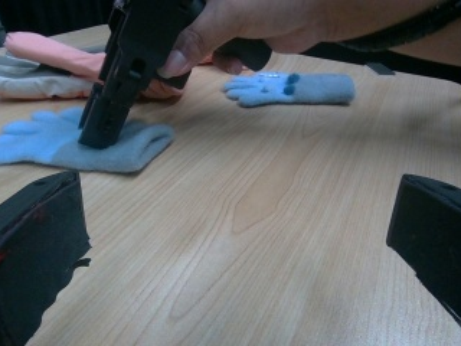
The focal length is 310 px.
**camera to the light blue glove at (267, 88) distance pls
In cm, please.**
around 33.7 cm

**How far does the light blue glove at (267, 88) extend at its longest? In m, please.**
around 0.134 m

